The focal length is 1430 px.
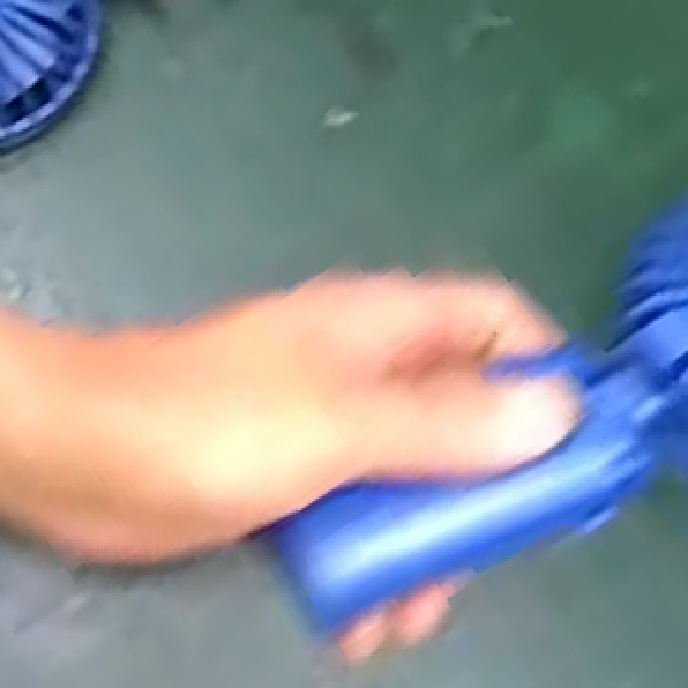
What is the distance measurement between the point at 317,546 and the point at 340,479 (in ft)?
0.063

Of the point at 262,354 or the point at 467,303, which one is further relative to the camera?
the point at 467,303

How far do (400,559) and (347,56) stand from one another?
0.656ft

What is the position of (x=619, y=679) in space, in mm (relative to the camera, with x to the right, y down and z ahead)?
(82, 101, 450)

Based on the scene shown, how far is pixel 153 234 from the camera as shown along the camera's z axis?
466 millimetres

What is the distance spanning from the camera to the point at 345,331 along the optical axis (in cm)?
34.9

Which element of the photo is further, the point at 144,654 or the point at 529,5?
the point at 529,5

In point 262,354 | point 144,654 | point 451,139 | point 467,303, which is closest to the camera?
point 262,354

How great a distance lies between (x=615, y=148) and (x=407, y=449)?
19.5 cm

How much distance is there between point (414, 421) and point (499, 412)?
2.1cm

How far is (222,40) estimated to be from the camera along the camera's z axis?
0.479m

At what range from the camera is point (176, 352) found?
1.112 ft

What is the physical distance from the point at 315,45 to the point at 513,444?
0.192m

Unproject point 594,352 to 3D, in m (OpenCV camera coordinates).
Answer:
(0.062, 0.002, 0.369)

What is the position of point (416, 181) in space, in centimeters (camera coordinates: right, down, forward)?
(2.4, -5.5, 48.3)

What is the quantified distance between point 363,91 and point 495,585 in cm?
16.8

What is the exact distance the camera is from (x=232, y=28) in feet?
1.573

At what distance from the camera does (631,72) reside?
1.665ft

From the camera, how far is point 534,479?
355 mm

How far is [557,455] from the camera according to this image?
354mm

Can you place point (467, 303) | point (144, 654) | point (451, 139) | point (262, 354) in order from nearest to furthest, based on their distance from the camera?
point (262, 354) → point (467, 303) → point (144, 654) → point (451, 139)

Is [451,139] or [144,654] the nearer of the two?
[144,654]

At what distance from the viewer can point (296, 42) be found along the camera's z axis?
18.97 inches
